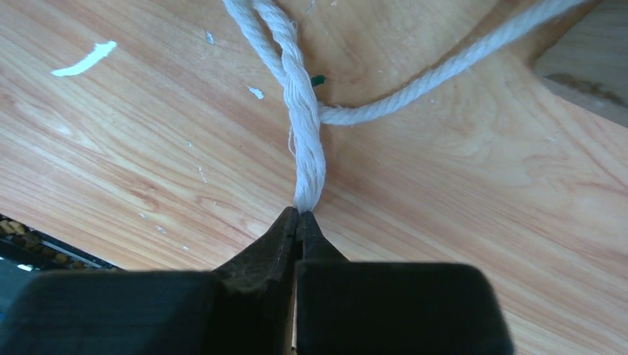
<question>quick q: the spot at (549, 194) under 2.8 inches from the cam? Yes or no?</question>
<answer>No</answer>
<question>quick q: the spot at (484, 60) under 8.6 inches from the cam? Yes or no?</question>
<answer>Yes</answer>
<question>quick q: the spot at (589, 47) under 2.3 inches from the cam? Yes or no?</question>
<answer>No</answer>
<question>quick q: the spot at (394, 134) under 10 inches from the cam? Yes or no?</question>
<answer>Yes</answer>
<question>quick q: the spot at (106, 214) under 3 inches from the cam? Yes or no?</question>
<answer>No</answer>
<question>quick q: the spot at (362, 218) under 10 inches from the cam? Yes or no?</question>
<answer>Yes</answer>
